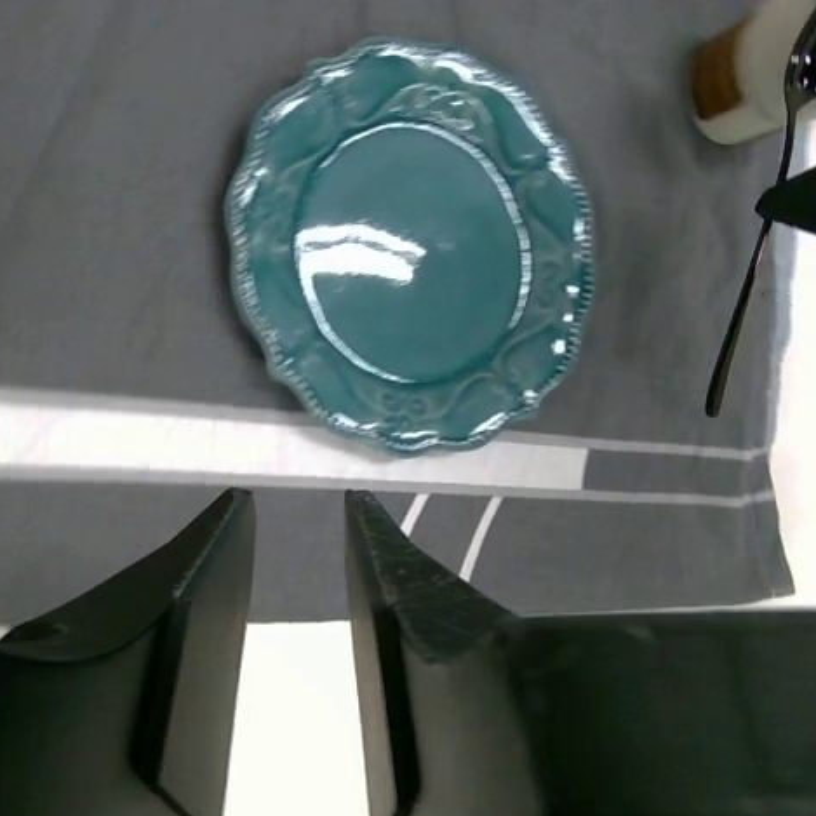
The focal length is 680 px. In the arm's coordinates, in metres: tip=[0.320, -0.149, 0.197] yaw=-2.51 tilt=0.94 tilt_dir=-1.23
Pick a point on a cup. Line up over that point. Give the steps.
Cup: pixel (738, 84)
Spot straight below the gripper: (173, 462)
Gap right in the picture ≈ 0.318 m
Gap up in the picture ≈ 0.211 m
Picture right, in the arm's axes = (cos(yaw), sin(yaw)) = (cos(-2.51), sin(-2.51)) = (-0.807, -0.590)
Picture up, in the arm's axes = (-sin(yaw), cos(yaw)) = (0.590, -0.807)
Move = gap right · picture right + gap up · picture up = 0.318 · (-0.807, -0.590) + 0.211 · (0.590, -0.807) = (-0.132, -0.358) m
Target = tip + move = (0.320, -0.149) + (-0.132, -0.358) = (0.188, -0.507) m
Length of the move = √((-0.132)² + (-0.358)²) = 0.382 m
Lined up already (within 0.02 m)? 0.382 ≥ 0.02, so no
